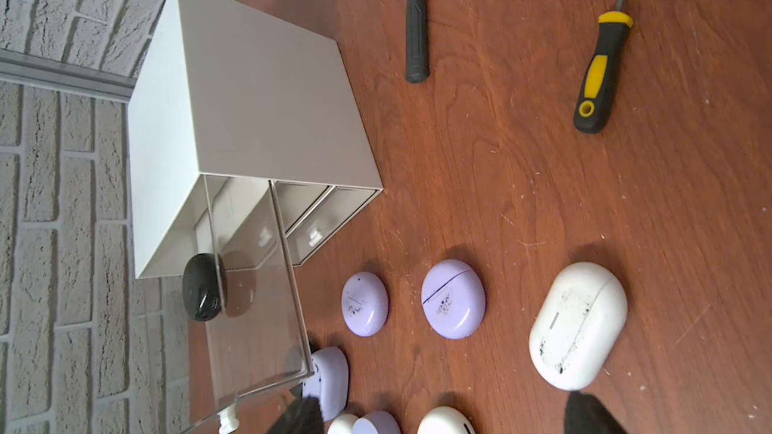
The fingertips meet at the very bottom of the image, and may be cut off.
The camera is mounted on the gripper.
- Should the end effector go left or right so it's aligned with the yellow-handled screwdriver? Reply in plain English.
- Confirmed: right.
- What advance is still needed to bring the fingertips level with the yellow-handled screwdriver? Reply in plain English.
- That'd be 16 cm.
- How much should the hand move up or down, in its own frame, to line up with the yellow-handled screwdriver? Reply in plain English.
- Moving 4 cm up aligns it.
